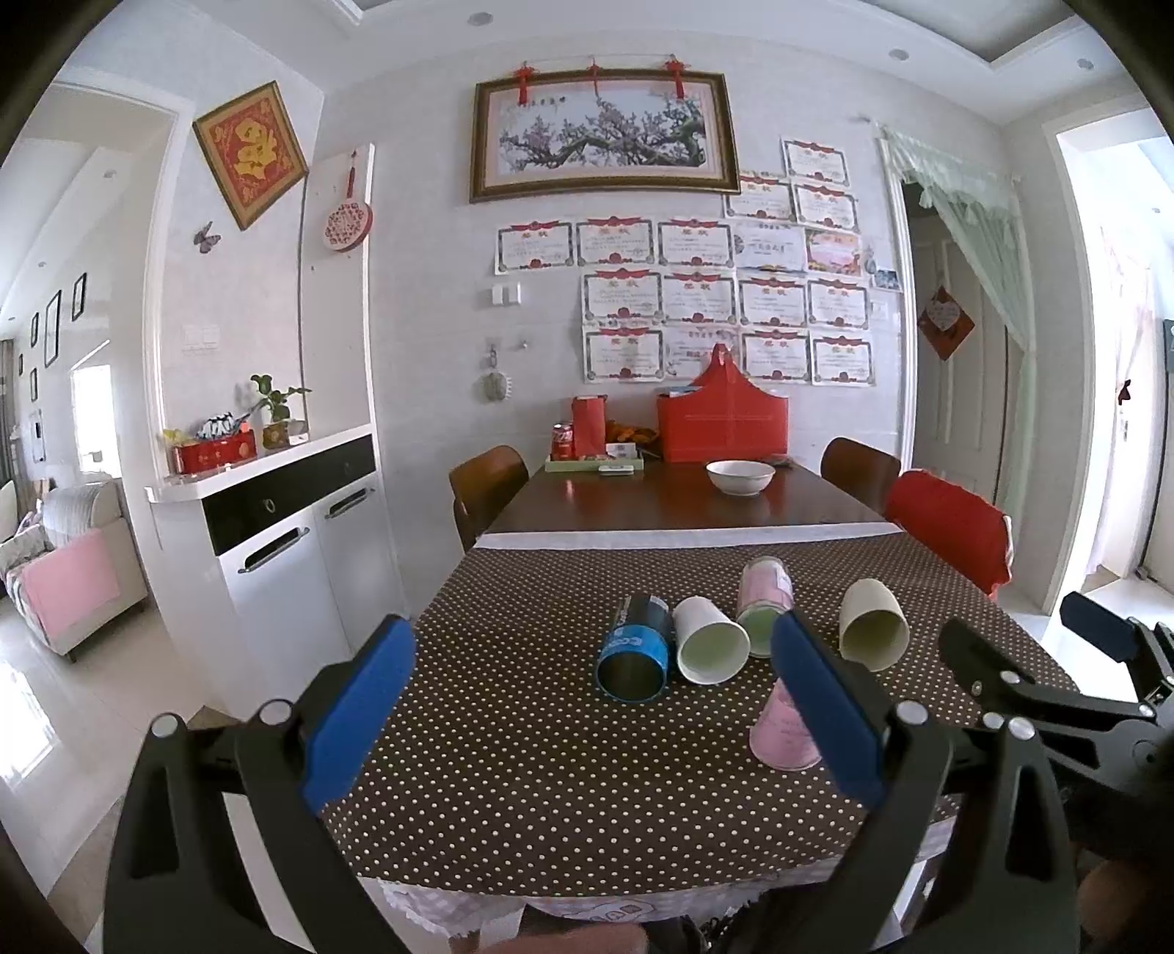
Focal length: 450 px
Is the blue cup at pixel (633,657) too broad to fit between fingers with a 10 cm opening?
1. Yes
2. No
Answer:
2
In the camera's frame, what displacement brings the pink-labelled cup at pixel (780,740) to where the white cup at pixel (711,643) is? Give left/right, up/down and forward/back.
1. 2.8 cm to the right / 4.3 cm up / 13.2 cm forward
2. 2.8 cm to the left / 4.3 cm down / 13.2 cm forward
3. 2.8 cm to the left / 4.3 cm up / 13.2 cm forward
4. 2.8 cm to the right / 4.3 cm down / 13.2 cm forward
Answer:
3
Relative to the pink-labelled cup at pixel (780,740), where is the blue cup at pixel (633,657) along the camera's left/right, up/down and forward/back axes?
1. 11.0 cm to the left / 4.1 cm down / 10.8 cm forward
2. 11.0 cm to the right / 4.1 cm down / 10.8 cm forward
3. 11.0 cm to the right / 4.1 cm up / 10.8 cm forward
4. 11.0 cm to the left / 4.1 cm up / 10.8 cm forward
Answer:
4
